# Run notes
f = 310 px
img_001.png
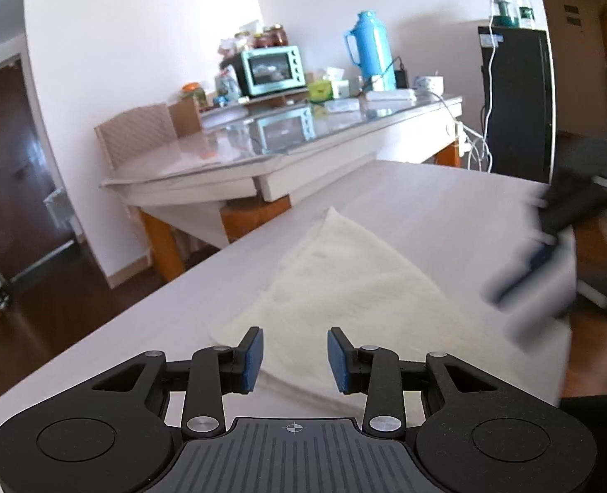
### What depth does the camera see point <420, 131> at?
Point <420, 131> is at a depth of 0.731 metres.

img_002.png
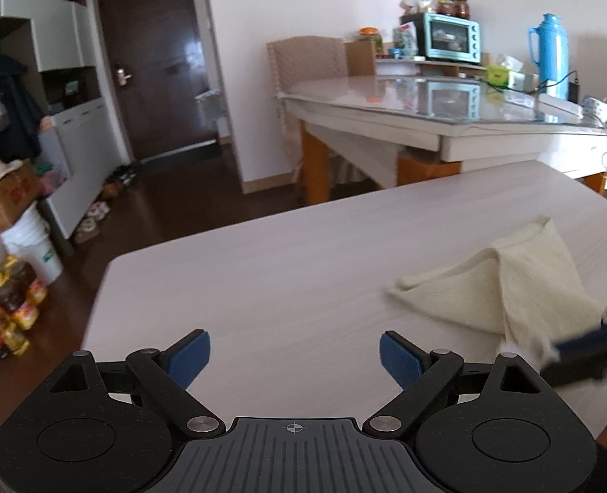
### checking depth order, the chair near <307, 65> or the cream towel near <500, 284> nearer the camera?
When the chair near <307, 65> and the cream towel near <500, 284> are compared by distance to the camera, the closer is the cream towel.

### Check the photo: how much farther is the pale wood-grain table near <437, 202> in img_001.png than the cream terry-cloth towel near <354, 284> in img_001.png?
Taking the cream terry-cloth towel near <354, 284> in img_001.png as the reference, the pale wood-grain table near <437, 202> in img_001.png is farther away by 0.125 metres.

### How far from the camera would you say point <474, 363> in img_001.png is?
The depth at point <474, 363> in img_001.png is 0.177 metres.

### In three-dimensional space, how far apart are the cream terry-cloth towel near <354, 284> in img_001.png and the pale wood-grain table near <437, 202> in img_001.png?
The cream terry-cloth towel near <354, 284> in img_001.png and the pale wood-grain table near <437, 202> in img_001.png are 0.212 metres apart.

